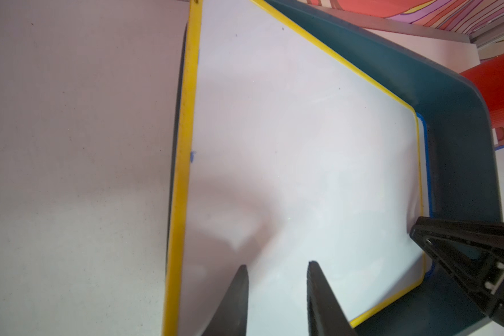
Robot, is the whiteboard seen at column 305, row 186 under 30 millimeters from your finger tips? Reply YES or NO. NO.
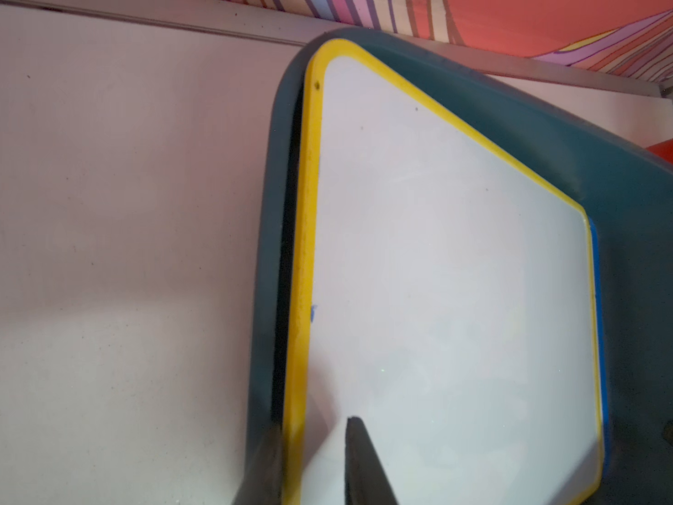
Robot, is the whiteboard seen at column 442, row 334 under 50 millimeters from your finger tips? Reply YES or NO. NO.
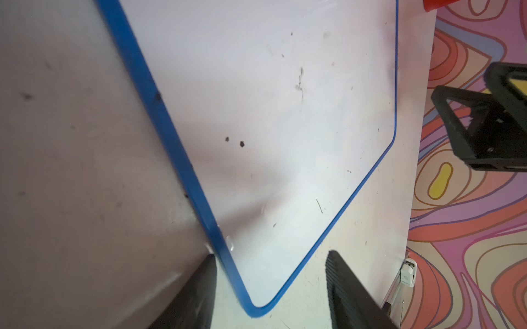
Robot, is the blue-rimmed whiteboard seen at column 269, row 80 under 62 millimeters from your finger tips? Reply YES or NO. NO.
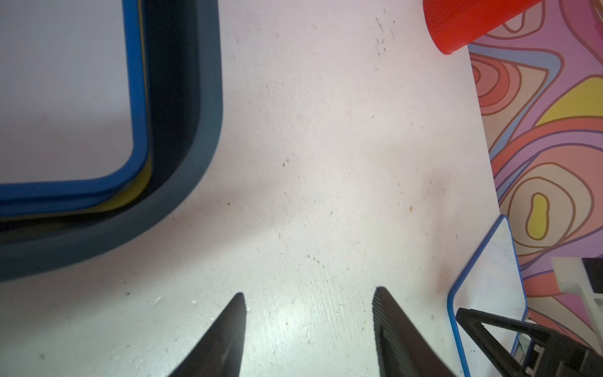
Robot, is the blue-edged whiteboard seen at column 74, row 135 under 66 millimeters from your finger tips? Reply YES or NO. NO.
